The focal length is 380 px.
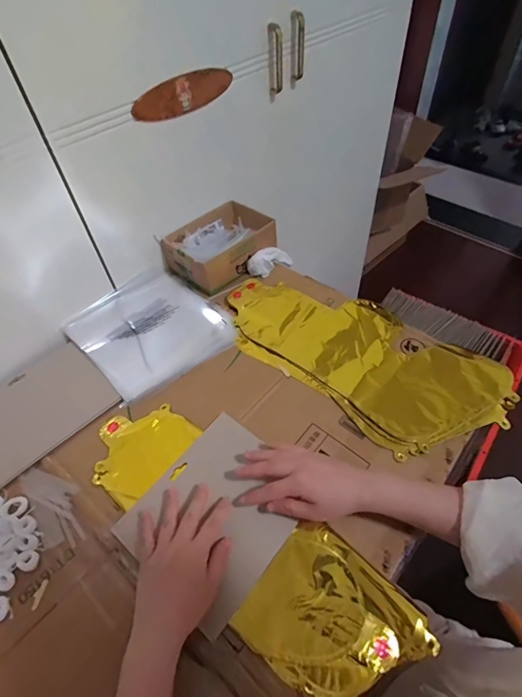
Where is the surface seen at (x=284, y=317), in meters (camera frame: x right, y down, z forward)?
(0.040, -0.053, 0.640)

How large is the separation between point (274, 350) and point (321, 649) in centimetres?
37.3

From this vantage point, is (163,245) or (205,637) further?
(163,245)

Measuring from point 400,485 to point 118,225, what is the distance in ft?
2.01

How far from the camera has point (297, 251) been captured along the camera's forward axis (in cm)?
154.0

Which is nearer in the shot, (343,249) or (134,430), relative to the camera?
(134,430)

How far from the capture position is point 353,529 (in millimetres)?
431

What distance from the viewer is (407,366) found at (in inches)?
22.11

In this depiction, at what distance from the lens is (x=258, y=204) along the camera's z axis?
1441 millimetres

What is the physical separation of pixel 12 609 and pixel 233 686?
24.2cm

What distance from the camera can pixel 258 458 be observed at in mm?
455

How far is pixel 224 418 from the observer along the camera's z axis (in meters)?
0.52

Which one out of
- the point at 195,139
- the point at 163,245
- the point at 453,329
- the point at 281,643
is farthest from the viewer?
the point at 195,139

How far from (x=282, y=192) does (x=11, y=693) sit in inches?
54.66

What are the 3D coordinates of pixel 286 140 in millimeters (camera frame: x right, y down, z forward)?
(81, -665, 1214)

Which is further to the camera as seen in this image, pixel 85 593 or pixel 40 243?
pixel 40 243

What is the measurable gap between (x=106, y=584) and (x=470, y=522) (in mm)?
382

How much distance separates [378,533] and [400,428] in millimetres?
138

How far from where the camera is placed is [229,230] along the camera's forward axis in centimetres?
78.1

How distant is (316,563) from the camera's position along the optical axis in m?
0.41

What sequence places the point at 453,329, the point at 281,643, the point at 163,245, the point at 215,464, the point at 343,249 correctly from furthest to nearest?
1. the point at 343,249
2. the point at 453,329
3. the point at 163,245
4. the point at 215,464
5. the point at 281,643

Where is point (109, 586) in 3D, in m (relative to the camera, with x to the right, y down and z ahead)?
(-0.161, 0.255, 0.405)

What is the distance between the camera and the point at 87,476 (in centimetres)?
48.2
